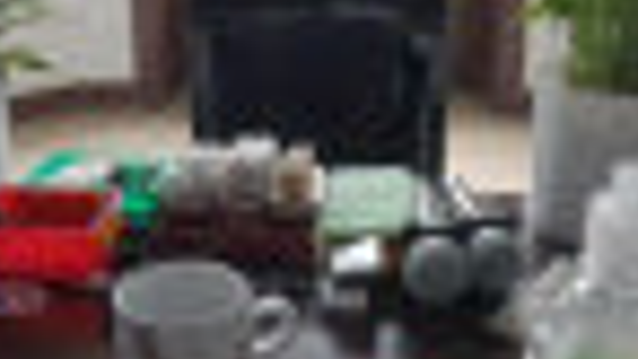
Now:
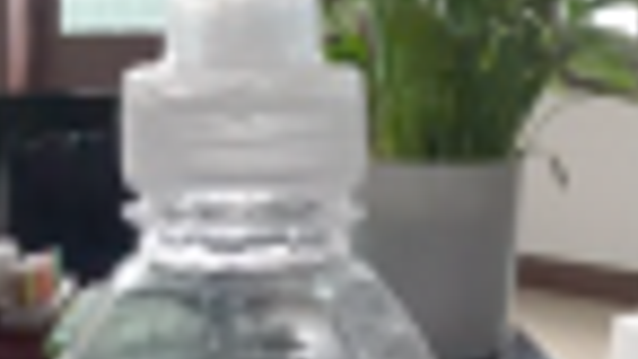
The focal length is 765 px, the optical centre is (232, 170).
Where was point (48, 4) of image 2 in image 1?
out of view
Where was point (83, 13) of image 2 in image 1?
out of view
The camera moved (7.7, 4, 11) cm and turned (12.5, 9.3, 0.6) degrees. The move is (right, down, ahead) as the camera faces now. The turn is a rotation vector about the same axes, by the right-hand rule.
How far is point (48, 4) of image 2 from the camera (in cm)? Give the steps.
Same point in image 1: out of view, so can't triangulate
Depth ≈ 379.7 cm
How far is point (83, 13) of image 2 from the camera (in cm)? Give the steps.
Same point in image 1: out of view, so can't triangulate
Depth ≈ 382.7 cm
